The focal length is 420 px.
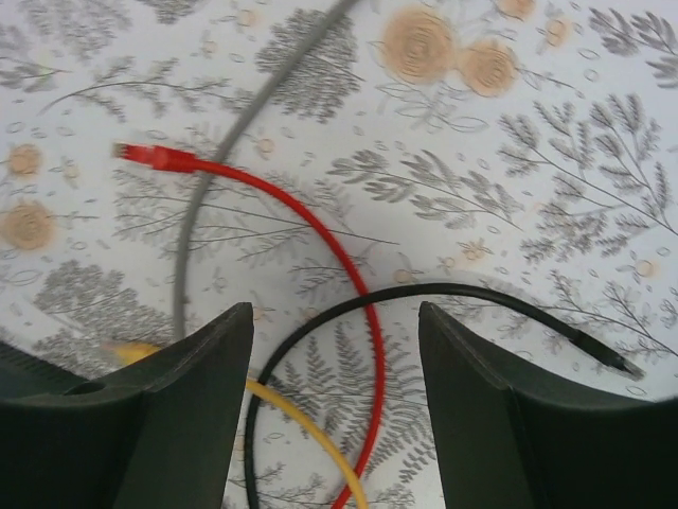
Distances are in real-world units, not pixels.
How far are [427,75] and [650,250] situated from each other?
15.8cm

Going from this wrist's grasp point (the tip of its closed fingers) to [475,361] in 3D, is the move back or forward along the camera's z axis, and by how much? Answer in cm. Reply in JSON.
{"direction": "back", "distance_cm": 5.8}

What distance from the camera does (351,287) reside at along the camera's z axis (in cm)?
24.0

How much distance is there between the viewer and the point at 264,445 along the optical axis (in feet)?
0.817

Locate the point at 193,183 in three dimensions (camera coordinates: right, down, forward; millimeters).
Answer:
(-85, -44, 241)

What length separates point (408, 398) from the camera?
0.796ft

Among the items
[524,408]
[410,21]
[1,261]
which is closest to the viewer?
[524,408]

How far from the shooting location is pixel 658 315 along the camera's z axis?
0.762 feet

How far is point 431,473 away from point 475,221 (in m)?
0.150

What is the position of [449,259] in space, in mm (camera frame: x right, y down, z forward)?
(62, 0, 236)

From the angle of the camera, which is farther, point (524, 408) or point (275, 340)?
point (275, 340)

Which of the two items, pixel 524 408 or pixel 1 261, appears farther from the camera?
pixel 1 261

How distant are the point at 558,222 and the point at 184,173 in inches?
8.45

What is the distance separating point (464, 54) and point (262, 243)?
154 millimetres

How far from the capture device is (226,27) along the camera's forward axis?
0.234 m

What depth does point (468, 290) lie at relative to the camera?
23.1 centimetres

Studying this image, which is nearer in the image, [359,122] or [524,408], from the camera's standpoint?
[524,408]

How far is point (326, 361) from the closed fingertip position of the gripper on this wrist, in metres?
0.103

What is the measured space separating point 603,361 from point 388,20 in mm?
222

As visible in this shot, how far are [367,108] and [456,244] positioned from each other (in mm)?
91

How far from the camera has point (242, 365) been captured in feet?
0.432

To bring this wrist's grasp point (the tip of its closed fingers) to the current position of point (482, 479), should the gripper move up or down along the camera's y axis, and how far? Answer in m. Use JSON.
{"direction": "down", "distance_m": 0.026}

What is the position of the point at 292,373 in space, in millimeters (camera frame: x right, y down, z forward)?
(-27, 67, 245)

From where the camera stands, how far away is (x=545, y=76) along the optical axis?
22.7 centimetres

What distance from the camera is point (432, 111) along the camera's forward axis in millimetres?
231

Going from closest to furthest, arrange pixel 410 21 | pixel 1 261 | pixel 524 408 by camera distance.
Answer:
pixel 524 408, pixel 410 21, pixel 1 261

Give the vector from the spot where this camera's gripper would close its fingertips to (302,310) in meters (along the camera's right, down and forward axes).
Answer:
(-0.020, 0.010, 0.093)
